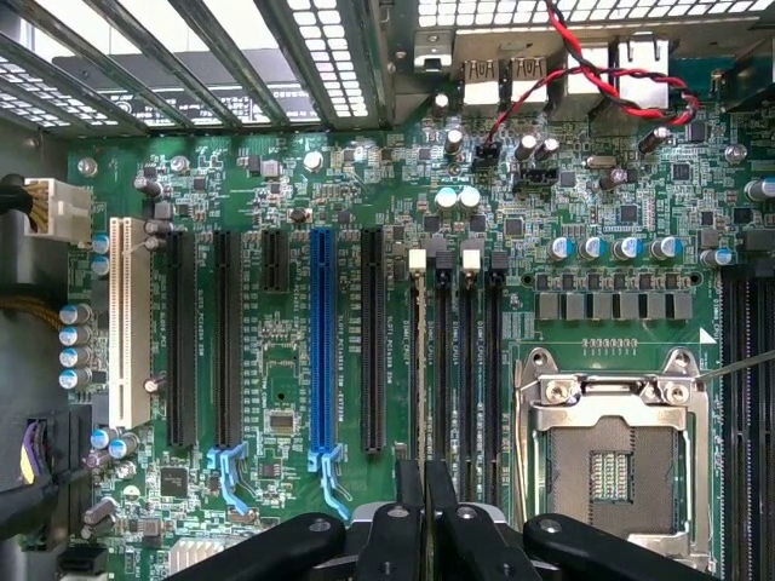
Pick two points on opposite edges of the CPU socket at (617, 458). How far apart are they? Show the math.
Actual span: about 7.7 cm
Endpoints: (516, 457), (709, 459)
Span in the image = sqrt((709 - 516)^2 + (459 - 457)^2) = 193 px
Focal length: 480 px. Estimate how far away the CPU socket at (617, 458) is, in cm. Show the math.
Depth = focal length * actual span / span in the image = 480 * 7.7 / 193 = 19.2 cm
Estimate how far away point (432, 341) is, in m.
0.198
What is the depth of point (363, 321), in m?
0.199
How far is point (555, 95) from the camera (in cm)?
18.1
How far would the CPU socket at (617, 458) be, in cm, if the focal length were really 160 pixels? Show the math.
Depth = focal length * actual span / span in the image = 160 * 7.7 / 193 = 6.4 cm
